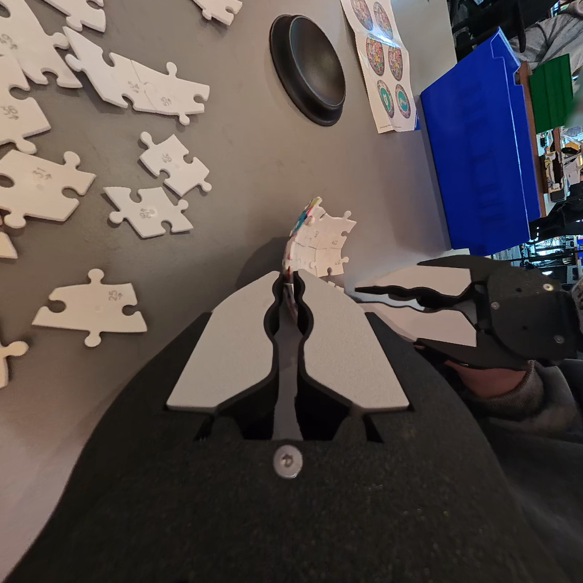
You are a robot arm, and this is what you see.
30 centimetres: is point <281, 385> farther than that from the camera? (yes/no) No
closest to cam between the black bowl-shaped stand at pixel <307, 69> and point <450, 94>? The black bowl-shaped stand at pixel <307, 69>
